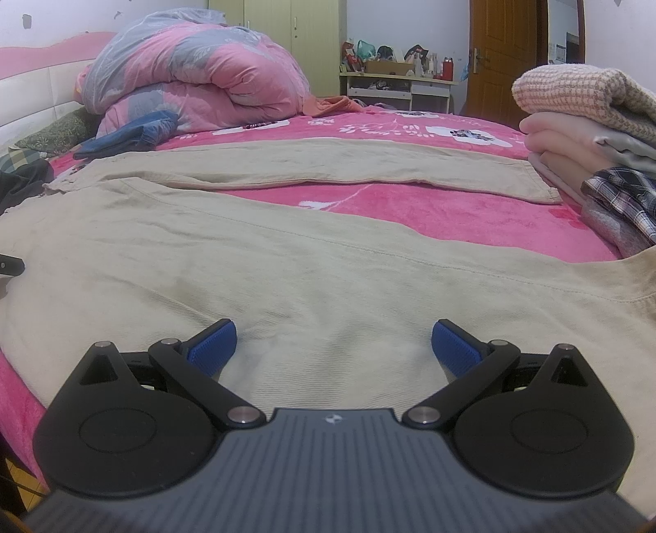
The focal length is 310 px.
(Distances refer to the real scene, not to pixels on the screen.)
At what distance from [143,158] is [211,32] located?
1.787ft

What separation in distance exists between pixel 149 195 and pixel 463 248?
31.9 centimetres

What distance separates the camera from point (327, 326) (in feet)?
0.49

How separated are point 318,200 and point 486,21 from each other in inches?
97.33

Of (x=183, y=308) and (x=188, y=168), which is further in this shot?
(x=188, y=168)

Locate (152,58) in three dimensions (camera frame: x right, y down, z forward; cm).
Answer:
(-54.4, -58.8, 66.1)

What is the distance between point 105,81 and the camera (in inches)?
27.17

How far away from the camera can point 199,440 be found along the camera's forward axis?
4.5cm

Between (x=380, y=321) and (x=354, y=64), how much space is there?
2376mm

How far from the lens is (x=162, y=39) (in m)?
0.67

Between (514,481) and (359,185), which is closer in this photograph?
(514,481)

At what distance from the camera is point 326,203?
0.959 ft

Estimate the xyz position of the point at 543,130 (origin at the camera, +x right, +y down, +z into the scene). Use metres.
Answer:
(0.373, -0.218, 0.419)

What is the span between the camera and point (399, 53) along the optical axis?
82.50 inches

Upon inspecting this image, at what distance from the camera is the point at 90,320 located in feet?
0.47

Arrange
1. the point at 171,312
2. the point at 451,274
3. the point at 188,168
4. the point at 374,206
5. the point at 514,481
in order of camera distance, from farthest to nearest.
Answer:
the point at 188,168
the point at 374,206
the point at 451,274
the point at 171,312
the point at 514,481

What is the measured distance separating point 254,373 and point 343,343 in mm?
44

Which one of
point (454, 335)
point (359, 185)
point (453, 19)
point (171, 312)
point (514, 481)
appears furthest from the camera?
point (453, 19)

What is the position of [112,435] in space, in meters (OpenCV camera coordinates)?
(-0.043, 0.036, 0.040)

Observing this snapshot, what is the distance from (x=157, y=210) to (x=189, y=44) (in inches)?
28.44

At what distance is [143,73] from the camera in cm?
68.3

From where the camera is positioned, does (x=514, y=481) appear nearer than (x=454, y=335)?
Yes

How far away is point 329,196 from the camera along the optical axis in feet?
1.02
